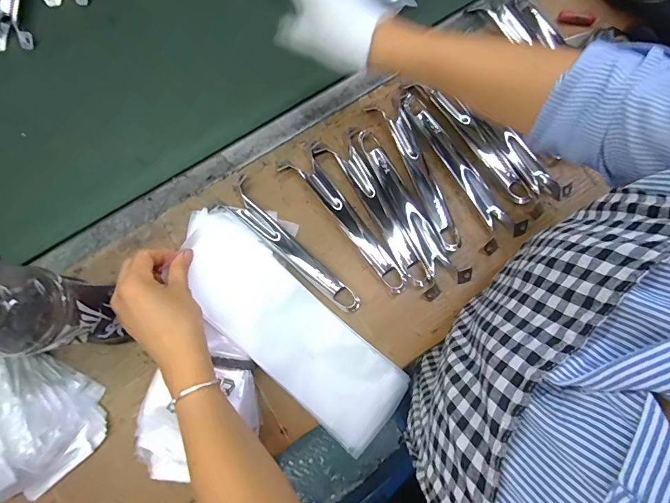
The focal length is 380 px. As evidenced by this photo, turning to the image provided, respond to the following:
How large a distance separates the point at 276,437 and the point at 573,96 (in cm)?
44.7

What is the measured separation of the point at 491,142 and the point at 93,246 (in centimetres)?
51.0

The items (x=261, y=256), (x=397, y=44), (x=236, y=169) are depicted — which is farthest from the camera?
(x=236, y=169)

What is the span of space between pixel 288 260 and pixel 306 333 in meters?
0.088

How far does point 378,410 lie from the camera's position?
1.436ft

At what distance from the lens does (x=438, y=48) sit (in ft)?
1.155

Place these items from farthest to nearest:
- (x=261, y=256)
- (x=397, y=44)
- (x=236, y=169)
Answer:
(x=236, y=169), (x=261, y=256), (x=397, y=44)

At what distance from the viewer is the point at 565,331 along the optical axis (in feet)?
0.752

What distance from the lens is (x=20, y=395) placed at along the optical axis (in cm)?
40.2

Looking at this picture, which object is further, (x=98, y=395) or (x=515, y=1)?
(x=515, y=1)

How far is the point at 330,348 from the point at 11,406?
32.2 cm

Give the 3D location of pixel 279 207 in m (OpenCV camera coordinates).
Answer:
(-0.070, -0.056, 0.491)

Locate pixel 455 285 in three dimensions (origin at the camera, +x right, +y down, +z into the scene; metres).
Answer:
(0.147, 0.041, 0.456)

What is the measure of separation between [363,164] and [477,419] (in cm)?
32.2

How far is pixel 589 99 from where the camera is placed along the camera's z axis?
30.6 cm

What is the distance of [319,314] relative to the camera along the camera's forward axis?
0.450 metres

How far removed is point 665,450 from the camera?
154mm

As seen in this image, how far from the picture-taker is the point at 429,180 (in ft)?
1.536

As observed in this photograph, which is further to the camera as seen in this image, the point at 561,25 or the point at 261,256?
the point at 561,25

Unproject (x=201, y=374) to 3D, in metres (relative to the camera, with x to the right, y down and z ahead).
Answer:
(-0.120, 0.111, 0.351)

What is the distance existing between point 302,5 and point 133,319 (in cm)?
33.6

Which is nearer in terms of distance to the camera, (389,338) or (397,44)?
(397,44)

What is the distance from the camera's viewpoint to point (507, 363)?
0.244 m
